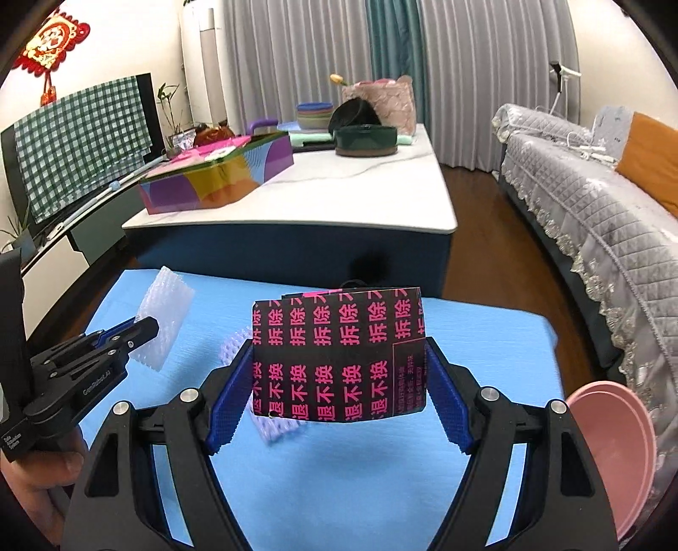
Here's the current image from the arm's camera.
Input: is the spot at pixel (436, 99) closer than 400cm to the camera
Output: Yes.
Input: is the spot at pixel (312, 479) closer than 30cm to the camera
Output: Yes.
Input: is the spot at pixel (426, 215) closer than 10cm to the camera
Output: No.
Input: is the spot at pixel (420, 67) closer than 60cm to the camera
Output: No.
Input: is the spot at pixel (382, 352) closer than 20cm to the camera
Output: Yes.
